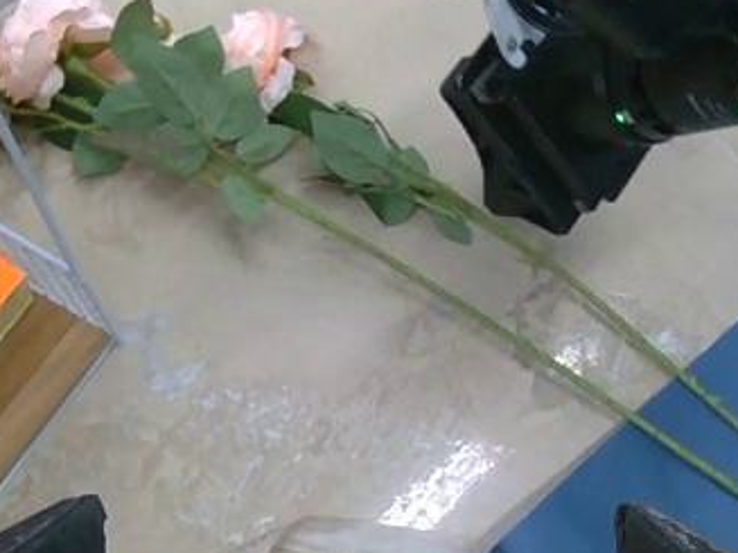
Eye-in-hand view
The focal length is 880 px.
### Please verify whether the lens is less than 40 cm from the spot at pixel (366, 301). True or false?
False

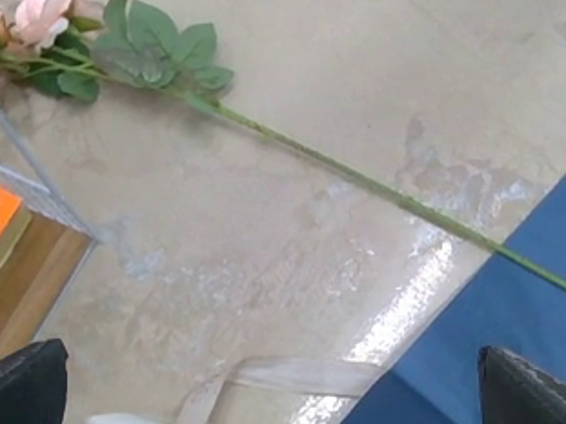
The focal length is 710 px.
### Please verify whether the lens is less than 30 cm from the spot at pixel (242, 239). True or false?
False

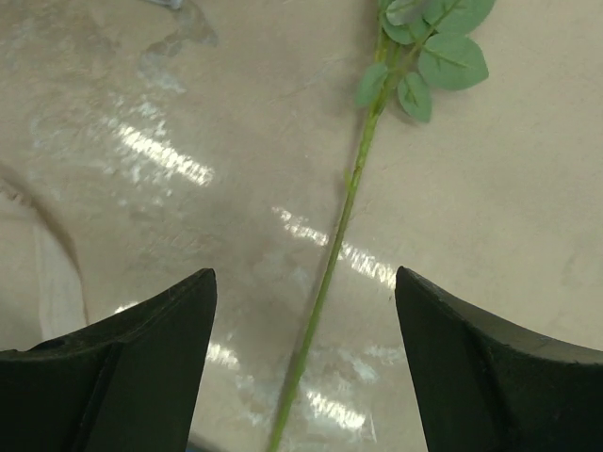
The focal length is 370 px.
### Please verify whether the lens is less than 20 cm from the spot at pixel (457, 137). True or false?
False

